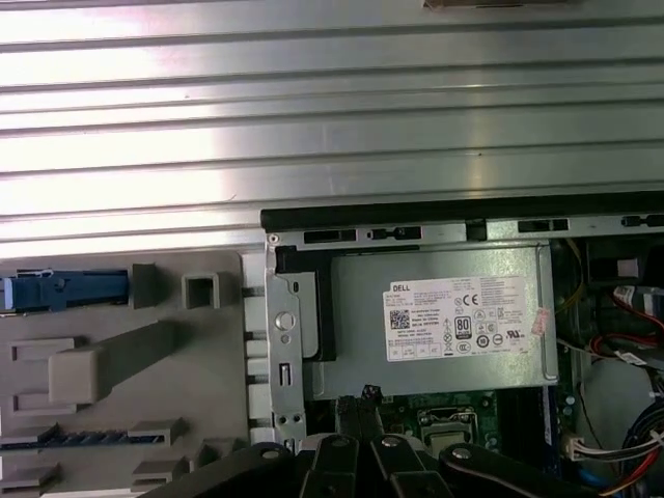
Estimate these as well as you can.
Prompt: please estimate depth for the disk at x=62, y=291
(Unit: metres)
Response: 0.248 m.

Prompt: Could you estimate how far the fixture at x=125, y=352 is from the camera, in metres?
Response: 0.270 m or so.

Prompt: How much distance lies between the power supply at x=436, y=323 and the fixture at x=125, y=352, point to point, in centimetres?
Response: Close to 20.2 cm.

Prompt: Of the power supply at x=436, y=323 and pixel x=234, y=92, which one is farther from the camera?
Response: The farther one is pixel x=234, y=92.

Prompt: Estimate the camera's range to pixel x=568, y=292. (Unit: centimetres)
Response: Depth: 34.3 cm.

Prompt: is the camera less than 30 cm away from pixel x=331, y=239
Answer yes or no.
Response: yes

